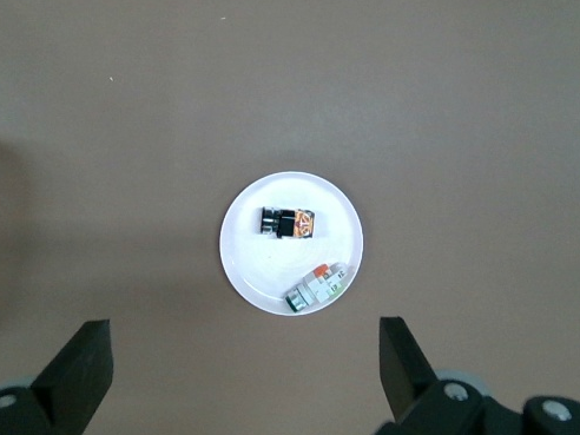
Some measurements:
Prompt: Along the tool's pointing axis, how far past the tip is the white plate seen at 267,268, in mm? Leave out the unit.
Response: 417

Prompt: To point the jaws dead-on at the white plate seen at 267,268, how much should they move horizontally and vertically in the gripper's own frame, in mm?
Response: right 4, down 129

